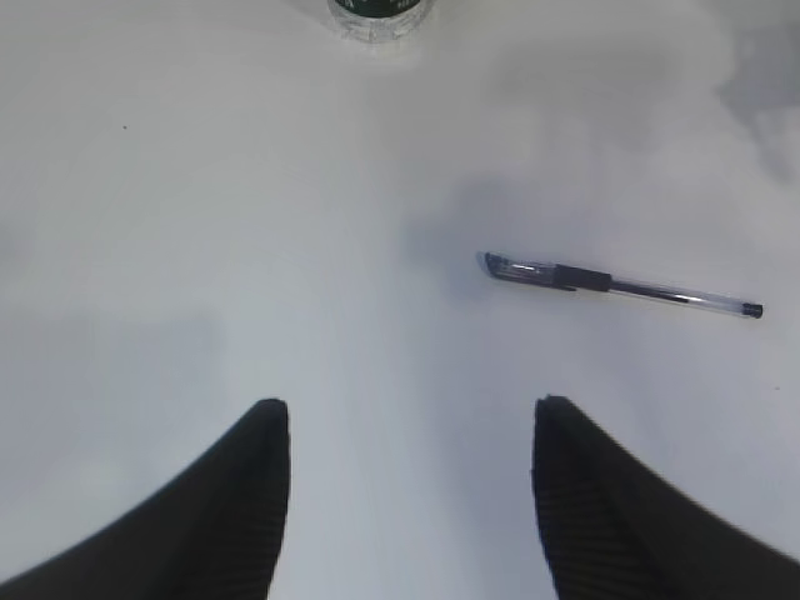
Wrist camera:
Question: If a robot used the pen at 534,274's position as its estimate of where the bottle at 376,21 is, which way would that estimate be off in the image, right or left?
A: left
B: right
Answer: B

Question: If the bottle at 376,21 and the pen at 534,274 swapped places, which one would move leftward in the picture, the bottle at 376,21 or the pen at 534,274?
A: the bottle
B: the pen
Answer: B

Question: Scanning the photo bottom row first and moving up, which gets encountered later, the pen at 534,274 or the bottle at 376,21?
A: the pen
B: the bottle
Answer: B

